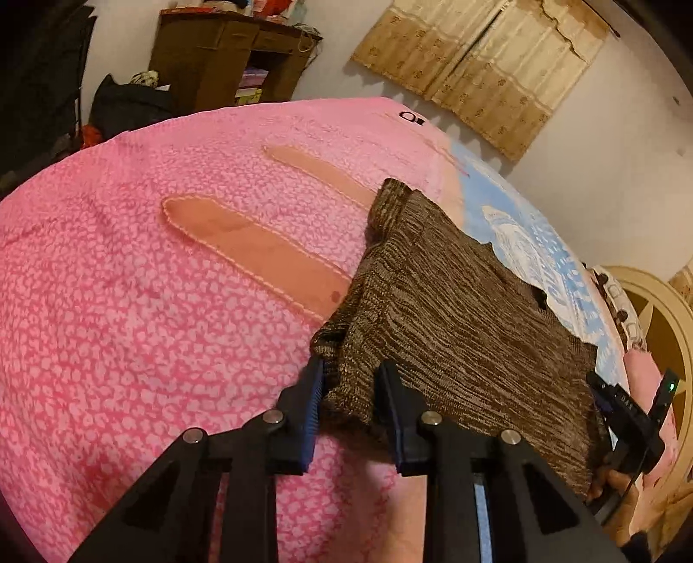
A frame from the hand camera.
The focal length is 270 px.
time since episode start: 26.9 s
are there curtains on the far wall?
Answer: Yes, there are curtains hanging on the far wall.
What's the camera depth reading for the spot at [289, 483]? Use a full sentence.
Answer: From the lens, the spot at [289, 483] is about 8.6 cm away.
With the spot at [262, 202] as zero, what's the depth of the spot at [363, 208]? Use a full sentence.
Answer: The distance from the camera to the spot at [363, 208] exceeds that to the spot at [262, 202] by 5.2 cm.
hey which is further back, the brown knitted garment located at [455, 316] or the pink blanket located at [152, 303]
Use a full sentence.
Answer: Comparing the brown knitted garment located at [455, 316] with the pink blanket located at [152, 303], the object at greater depth is the brown knitted garment.
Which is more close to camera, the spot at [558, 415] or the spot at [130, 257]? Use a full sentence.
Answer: Between the spot at [130, 257] and the spot at [558, 415], the nearer to the camera turns out to be the spot at [130, 257].
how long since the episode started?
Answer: 26.9 s
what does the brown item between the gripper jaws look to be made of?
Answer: It looks like knitted fabric.
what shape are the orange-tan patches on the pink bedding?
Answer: long strips with rounded ends
